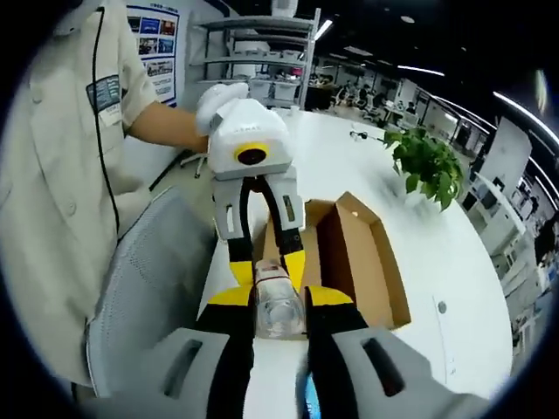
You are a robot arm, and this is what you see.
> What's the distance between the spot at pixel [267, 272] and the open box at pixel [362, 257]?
11.1 inches
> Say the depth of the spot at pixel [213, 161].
5.6 inches
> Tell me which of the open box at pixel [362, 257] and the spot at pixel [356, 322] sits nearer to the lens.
The spot at pixel [356, 322]
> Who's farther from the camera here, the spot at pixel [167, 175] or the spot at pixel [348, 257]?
The spot at pixel [167, 175]
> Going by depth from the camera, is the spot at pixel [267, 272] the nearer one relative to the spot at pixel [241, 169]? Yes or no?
Yes
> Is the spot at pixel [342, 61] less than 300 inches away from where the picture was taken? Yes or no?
Yes
